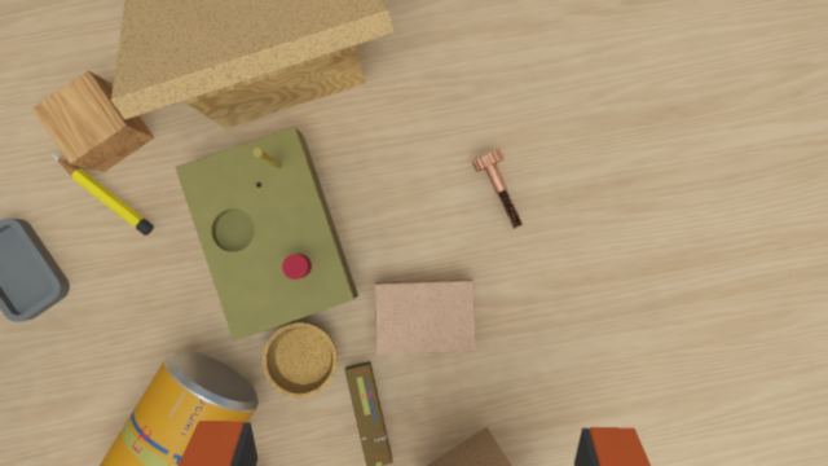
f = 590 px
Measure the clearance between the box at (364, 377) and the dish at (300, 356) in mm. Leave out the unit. 7
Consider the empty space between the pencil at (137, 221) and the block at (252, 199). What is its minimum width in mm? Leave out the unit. 42
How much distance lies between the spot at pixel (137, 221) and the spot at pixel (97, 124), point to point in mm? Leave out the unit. 79
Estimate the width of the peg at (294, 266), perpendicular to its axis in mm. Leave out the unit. 18
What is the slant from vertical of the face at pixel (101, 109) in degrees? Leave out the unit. 90
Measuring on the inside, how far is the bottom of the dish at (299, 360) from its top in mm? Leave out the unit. 17
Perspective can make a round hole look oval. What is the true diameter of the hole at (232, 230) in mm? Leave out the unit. 31
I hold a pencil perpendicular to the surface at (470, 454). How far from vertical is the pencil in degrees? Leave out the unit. 90
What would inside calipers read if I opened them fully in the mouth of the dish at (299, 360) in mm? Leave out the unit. 50
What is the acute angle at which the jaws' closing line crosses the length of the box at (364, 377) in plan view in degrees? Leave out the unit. 76
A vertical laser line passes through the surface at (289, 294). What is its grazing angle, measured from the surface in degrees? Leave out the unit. 90
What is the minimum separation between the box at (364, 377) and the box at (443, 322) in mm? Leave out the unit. 10
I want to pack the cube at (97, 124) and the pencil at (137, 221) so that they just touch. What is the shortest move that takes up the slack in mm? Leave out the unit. 8
